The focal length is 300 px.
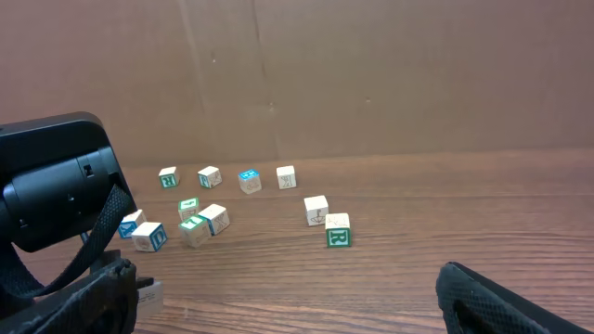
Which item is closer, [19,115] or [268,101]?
[268,101]

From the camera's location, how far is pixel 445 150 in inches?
23.39

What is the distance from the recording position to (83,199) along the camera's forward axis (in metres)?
0.165

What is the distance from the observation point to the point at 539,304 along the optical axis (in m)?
0.275

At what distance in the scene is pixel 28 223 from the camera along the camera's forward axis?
0.153m

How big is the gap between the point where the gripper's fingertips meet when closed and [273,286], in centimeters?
26.4

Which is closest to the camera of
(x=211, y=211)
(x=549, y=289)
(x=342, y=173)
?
(x=549, y=289)

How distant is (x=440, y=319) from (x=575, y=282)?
0.143 metres

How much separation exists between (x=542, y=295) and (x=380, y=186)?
25.4cm

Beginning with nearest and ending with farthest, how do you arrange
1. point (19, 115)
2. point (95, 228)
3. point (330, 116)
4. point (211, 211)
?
point (95, 228) < point (211, 211) < point (330, 116) < point (19, 115)

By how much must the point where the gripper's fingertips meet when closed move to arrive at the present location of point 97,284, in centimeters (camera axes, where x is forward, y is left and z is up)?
(-1.9, 5.0, 0.5)

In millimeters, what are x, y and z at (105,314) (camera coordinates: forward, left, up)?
(76, 48, -38)

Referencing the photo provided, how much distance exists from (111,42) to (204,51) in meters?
0.214

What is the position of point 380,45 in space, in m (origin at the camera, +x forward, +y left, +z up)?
(0.538, -0.154, 0.215)

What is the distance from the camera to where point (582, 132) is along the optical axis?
535 millimetres

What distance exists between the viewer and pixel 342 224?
1.228 feet

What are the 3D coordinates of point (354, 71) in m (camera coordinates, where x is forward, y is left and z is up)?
(0.564, -0.112, 0.176)

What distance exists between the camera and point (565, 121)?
533 mm

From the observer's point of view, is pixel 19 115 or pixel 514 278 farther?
pixel 19 115

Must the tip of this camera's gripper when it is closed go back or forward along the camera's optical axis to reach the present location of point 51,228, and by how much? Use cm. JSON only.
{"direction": "forward", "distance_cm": 6.6}

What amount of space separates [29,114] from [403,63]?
906 mm

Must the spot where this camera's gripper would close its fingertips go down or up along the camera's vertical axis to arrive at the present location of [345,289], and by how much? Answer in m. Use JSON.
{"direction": "down", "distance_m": 0.098}

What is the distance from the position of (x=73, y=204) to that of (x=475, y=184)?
51.0 centimetres

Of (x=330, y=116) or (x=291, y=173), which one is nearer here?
(x=291, y=173)

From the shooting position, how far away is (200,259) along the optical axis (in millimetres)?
395

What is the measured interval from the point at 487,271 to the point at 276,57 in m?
0.479

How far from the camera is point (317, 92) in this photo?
59.2 cm
